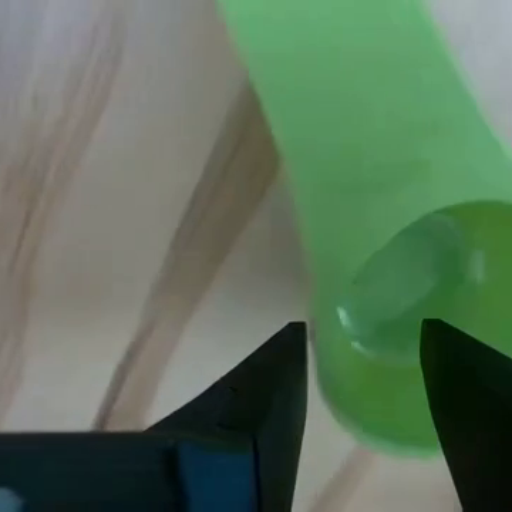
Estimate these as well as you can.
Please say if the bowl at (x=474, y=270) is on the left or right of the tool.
right
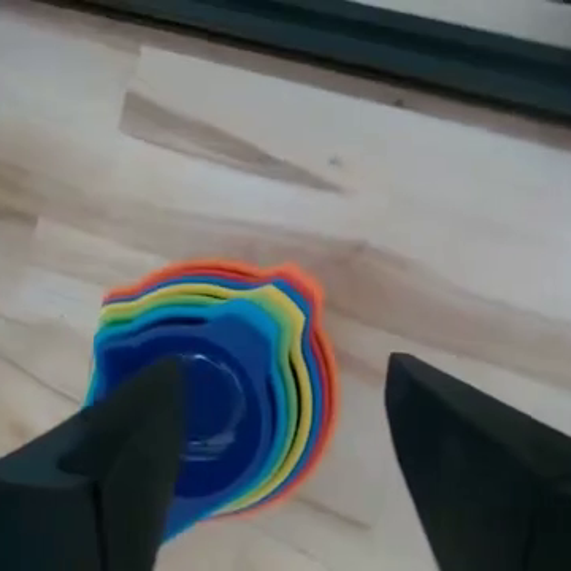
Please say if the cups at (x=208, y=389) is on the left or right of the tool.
left
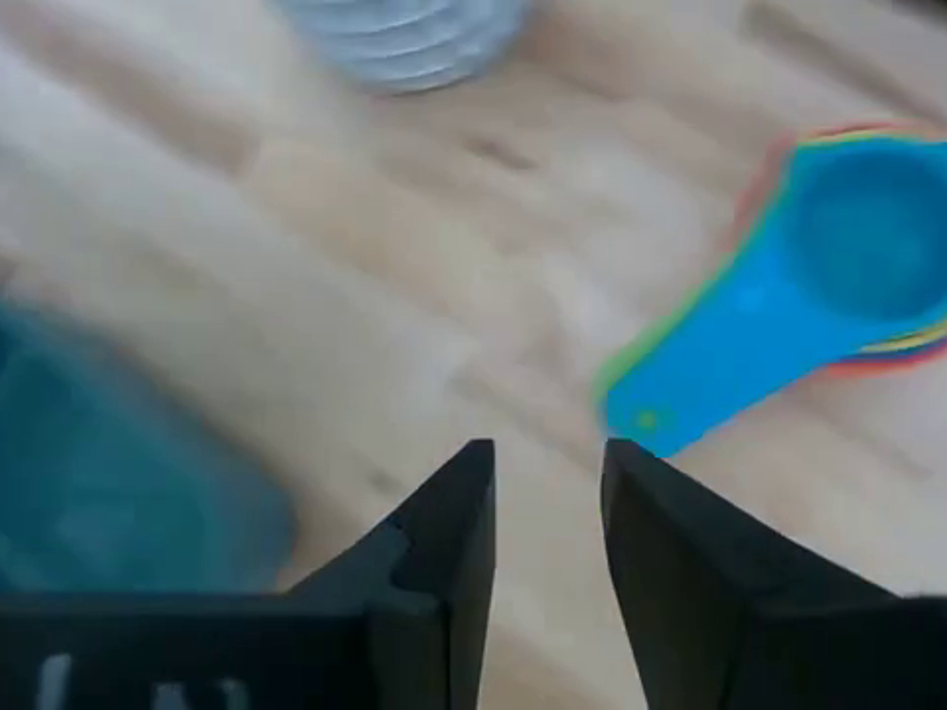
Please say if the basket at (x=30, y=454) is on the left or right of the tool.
left
